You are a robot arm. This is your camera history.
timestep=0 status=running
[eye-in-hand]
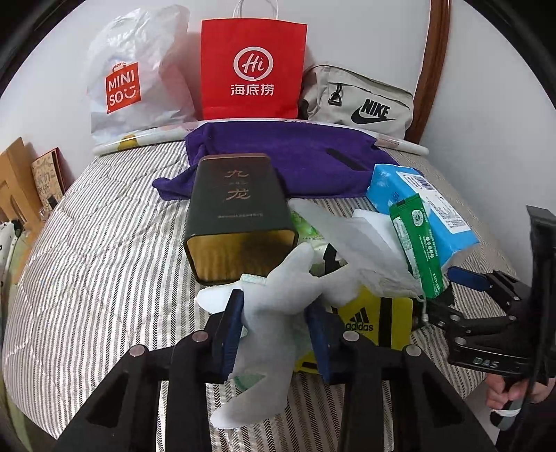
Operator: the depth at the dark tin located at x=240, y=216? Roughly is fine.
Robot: approx. 145 mm
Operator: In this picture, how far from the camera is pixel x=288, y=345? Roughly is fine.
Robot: approx. 106 mm
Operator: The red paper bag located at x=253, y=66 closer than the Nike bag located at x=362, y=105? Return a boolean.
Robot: true
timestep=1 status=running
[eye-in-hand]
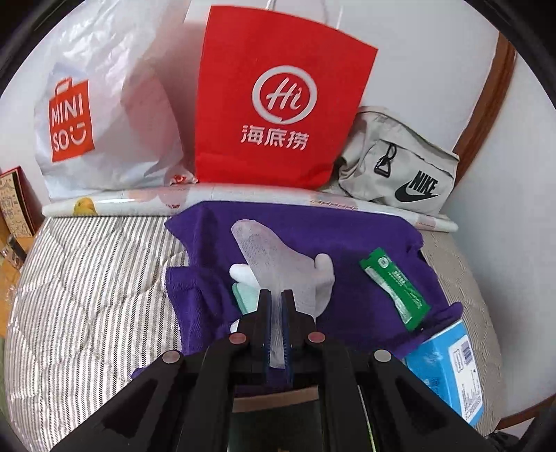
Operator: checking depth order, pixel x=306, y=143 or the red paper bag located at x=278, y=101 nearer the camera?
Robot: the red paper bag located at x=278, y=101
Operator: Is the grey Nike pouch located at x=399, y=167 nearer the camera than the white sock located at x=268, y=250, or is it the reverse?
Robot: the white sock
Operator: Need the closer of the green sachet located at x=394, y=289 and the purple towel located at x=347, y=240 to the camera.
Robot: the green sachet
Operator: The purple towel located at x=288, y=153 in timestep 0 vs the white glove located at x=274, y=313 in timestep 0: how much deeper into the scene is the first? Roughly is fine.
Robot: approx. 242 mm
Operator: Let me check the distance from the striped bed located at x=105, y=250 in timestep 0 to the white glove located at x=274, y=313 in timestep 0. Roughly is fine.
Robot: approx. 209 mm
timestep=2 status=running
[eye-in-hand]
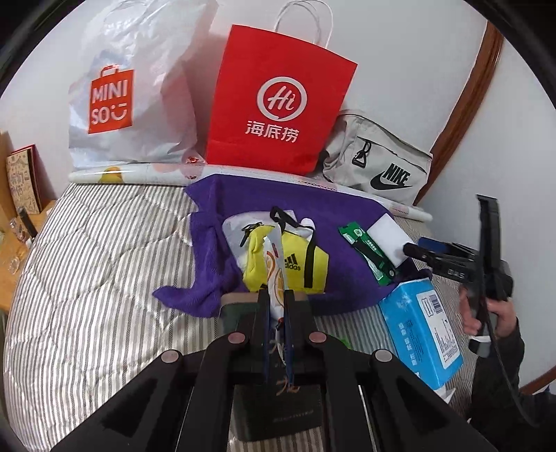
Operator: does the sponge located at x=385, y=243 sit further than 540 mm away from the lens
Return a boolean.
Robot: false
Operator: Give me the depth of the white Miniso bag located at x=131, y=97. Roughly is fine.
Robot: approx. 193 mm
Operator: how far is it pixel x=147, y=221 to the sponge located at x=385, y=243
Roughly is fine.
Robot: approx. 366 mm
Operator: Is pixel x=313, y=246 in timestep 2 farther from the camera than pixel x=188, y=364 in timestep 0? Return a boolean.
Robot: true
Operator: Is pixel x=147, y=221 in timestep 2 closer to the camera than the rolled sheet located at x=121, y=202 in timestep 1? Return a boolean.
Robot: false
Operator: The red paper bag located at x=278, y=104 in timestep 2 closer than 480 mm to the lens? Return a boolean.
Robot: true
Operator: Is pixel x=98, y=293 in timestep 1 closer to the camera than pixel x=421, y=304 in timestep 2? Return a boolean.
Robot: true
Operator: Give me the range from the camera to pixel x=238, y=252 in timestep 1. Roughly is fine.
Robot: approx. 241 mm
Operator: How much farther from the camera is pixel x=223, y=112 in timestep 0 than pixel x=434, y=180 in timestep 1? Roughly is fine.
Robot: 73 mm
